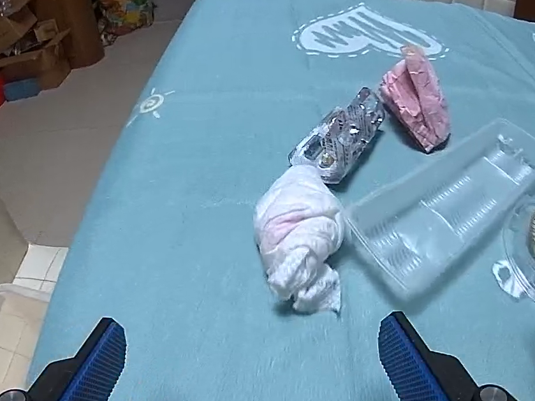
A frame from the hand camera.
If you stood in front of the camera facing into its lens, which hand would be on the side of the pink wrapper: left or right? Left
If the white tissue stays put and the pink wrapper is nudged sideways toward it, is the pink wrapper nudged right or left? Left
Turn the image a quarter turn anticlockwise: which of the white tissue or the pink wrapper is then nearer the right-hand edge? The white tissue
